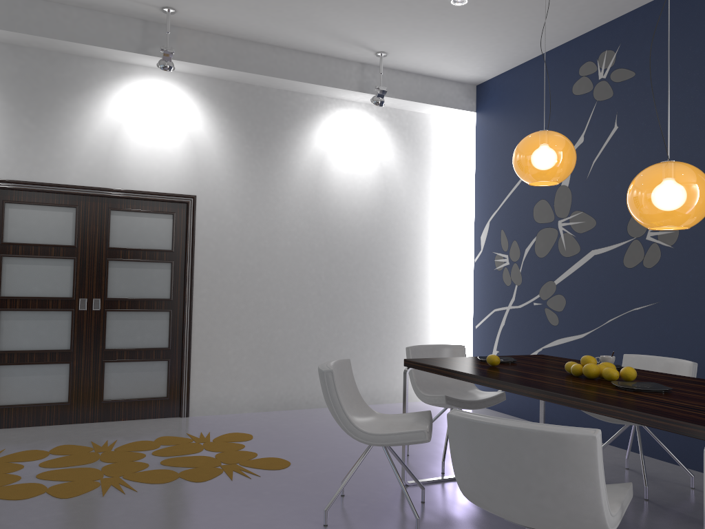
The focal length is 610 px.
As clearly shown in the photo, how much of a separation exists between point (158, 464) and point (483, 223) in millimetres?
4066

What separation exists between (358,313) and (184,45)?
308cm

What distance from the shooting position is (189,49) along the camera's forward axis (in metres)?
5.45

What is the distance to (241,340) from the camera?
5883mm

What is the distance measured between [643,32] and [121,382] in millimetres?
5254

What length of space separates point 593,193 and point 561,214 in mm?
395

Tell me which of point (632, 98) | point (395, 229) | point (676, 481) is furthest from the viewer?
point (395, 229)

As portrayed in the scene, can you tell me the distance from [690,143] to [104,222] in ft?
15.6

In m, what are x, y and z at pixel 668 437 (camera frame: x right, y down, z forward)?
(2.31, 1.27, 4.47)

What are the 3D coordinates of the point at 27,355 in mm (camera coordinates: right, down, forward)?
(-2730, 765, 5123)

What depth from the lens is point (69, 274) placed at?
5.29 meters

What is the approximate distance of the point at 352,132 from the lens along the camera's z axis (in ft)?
21.1

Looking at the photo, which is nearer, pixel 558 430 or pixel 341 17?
pixel 558 430

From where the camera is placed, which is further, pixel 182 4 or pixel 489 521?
pixel 182 4

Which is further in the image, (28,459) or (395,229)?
(395,229)

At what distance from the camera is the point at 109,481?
12.3ft

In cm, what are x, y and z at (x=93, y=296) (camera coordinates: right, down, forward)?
(-227, 28, 535)

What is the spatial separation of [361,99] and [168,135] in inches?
79.6

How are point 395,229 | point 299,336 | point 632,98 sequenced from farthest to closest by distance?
1. point 395,229
2. point 299,336
3. point 632,98

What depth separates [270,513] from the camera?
3284mm

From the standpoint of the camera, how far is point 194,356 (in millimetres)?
5689

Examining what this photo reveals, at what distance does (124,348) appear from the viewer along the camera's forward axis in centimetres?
544

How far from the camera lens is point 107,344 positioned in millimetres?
5409
